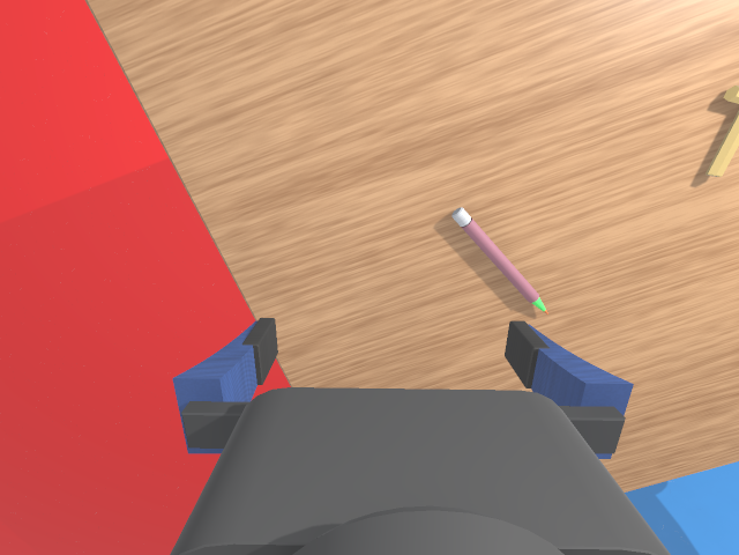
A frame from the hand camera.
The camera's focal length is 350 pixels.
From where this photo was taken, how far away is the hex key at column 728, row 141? 0.214 m.
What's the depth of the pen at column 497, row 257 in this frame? 0.230 m.
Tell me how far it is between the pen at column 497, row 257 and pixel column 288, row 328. 0.154 m.
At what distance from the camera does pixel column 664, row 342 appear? 0.272 m.
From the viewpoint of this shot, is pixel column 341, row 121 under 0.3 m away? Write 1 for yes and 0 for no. 1
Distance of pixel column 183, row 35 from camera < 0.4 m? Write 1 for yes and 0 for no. 1
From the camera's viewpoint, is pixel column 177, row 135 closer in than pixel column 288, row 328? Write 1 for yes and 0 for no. 1
